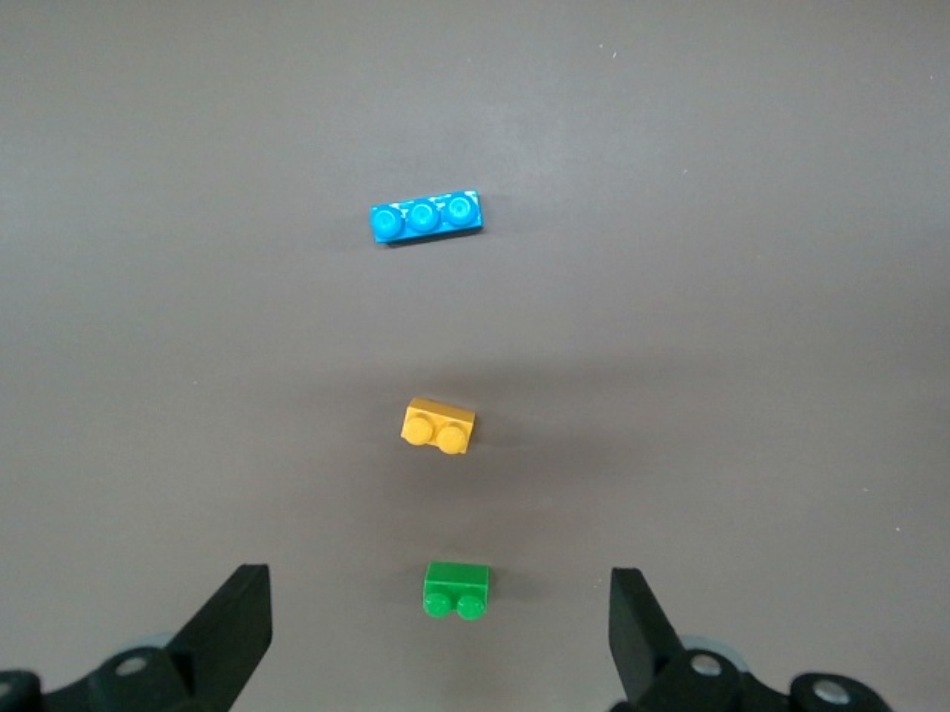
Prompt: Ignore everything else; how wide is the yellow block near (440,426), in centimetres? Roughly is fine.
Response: 4 cm

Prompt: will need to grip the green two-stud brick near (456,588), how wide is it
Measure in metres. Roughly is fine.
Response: 0.05 m

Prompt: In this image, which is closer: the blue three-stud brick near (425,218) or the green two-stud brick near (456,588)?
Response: The blue three-stud brick

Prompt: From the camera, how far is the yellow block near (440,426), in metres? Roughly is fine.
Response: 0.53 m

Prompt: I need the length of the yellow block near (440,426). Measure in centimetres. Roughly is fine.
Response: 6 cm

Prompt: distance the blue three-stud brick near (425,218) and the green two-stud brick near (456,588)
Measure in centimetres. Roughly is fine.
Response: 35 cm

